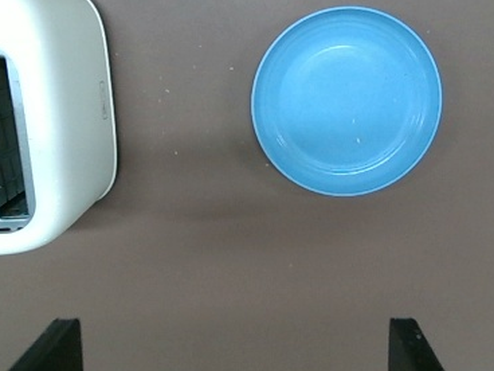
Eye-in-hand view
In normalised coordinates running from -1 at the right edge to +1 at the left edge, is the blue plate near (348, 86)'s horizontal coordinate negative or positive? negative
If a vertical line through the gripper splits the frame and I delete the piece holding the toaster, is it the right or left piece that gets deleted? left
